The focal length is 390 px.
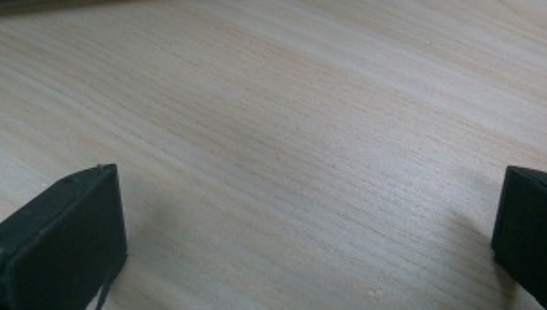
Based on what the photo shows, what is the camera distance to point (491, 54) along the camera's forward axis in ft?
0.414

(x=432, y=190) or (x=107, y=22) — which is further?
(x=107, y=22)

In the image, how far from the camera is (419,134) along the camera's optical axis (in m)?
0.113

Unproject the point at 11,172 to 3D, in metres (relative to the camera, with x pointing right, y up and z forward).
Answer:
(-0.072, -0.005, 0.107)

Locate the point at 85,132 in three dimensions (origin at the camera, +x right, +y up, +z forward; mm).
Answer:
(-54, 7, 113)

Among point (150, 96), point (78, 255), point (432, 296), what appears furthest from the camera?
point (150, 96)

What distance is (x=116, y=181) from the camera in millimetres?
80

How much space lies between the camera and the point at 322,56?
0.412ft

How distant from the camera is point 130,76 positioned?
0.400 ft

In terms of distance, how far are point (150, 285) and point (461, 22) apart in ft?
0.416

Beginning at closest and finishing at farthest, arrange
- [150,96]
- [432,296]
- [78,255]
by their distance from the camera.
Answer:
[78,255] → [432,296] → [150,96]

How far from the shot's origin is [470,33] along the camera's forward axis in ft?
0.428

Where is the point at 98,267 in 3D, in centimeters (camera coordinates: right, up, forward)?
(-3.3, -2.1, 7.3)

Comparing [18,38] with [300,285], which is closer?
[300,285]

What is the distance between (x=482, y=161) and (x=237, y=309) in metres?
0.077

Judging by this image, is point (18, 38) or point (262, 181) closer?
point (262, 181)

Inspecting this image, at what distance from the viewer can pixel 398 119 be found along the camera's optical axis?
0.115 metres

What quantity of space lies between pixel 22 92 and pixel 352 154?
10.1 cm

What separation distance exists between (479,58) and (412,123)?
0.036m

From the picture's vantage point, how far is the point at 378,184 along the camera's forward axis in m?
0.106

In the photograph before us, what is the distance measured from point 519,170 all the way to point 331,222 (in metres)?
0.044

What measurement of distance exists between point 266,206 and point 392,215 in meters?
0.033

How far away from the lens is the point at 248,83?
0.121 m
